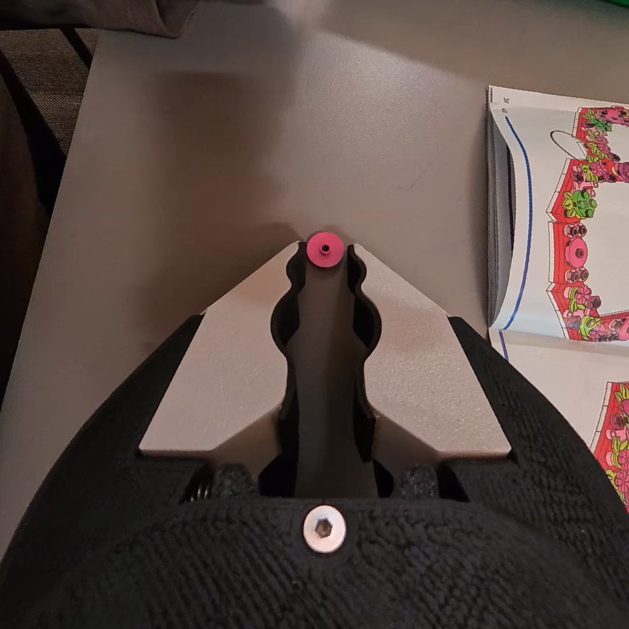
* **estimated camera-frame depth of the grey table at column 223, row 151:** 17 centimeters.
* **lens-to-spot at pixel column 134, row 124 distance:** 17 centimeters.
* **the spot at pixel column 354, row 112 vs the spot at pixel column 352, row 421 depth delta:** 3 centimeters.
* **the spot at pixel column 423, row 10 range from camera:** 18 centimeters.
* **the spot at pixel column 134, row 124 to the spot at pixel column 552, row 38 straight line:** 23 centimeters.
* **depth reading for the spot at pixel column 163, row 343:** 9 centimeters.
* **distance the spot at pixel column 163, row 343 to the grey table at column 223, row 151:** 11 centimeters.
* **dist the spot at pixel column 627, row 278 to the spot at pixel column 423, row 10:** 17 centimeters.
